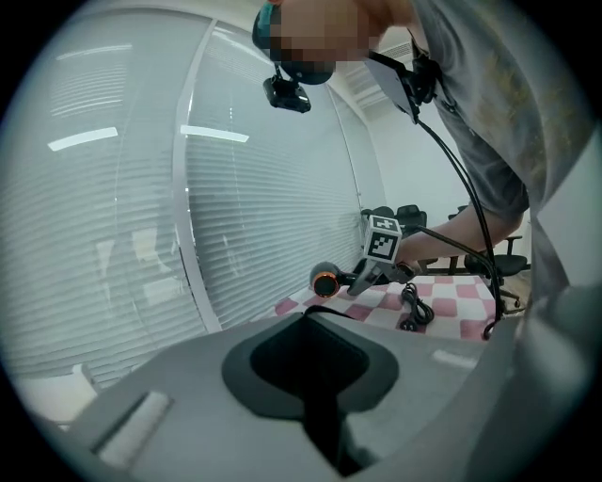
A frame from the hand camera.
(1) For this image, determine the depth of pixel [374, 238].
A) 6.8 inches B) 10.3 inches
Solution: B) 10.3 inches
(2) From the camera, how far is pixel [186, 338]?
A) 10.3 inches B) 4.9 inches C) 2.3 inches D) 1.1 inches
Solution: A) 10.3 inches
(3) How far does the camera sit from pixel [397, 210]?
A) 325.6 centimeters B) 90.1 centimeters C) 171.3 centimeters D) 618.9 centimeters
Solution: C) 171.3 centimeters
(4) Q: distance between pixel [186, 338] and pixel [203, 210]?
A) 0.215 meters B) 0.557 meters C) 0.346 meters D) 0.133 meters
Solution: C) 0.346 meters
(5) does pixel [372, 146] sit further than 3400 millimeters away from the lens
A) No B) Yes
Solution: A) No
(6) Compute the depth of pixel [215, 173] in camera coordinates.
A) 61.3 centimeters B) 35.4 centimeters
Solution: B) 35.4 centimeters
